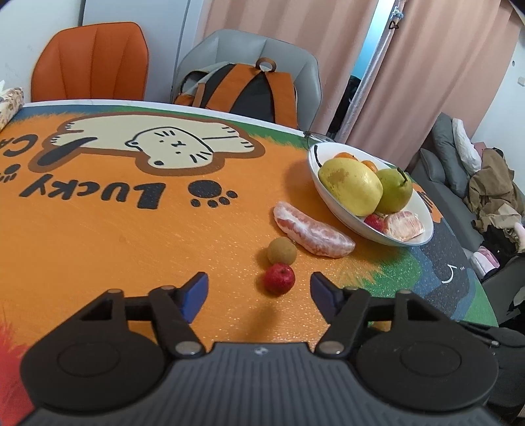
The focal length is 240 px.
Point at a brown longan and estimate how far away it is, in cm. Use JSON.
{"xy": [281, 250], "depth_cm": 19.9}
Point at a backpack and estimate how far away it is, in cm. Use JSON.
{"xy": [241, 89], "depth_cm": 61.5}
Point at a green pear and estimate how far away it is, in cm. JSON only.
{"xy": [396, 183], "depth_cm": 25.8}
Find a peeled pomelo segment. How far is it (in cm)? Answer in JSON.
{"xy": [403, 226], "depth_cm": 26.8}
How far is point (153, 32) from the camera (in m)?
0.69
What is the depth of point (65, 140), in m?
0.25
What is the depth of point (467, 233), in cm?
117.6
